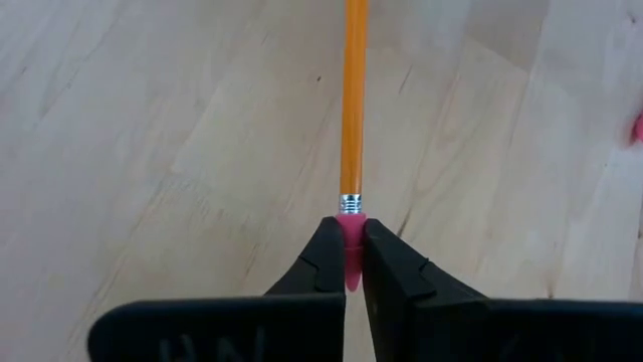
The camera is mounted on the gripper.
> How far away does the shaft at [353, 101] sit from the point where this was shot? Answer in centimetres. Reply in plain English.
Close to 10.1 cm.
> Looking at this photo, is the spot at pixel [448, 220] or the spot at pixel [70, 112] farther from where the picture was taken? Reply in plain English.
The spot at pixel [448, 220] is further away.
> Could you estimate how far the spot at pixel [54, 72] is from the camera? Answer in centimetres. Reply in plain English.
Its depth is about 12.0 cm.
